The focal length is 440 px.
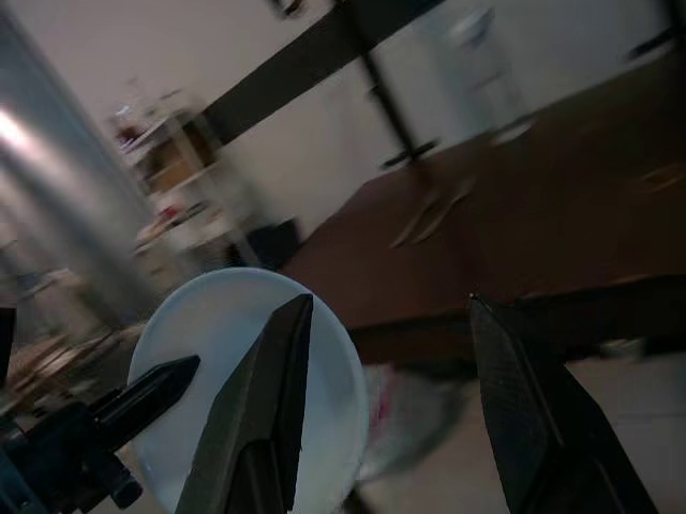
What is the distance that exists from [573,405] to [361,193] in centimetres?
92.6

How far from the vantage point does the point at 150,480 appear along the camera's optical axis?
0.265m

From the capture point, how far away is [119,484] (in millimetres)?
224

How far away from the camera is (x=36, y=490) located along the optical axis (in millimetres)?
211

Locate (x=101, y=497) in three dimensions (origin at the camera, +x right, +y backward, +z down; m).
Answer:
(-0.127, -0.227, 0.128)

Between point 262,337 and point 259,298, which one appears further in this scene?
point 259,298

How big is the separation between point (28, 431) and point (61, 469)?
0.032m

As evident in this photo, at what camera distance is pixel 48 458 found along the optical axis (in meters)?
0.217

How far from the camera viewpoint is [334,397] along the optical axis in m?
0.221

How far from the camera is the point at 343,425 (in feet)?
0.701

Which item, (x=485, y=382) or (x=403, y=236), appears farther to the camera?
(x=403, y=236)

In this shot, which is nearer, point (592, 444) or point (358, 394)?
point (592, 444)

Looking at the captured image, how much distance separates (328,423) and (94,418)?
13.3 cm

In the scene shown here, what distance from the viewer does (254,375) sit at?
78 mm

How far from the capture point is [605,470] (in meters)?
0.062

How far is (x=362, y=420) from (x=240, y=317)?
0.090m

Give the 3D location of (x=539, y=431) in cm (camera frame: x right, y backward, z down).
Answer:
(3.1, -6.8, 2.8)

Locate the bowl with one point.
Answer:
(225, 375)
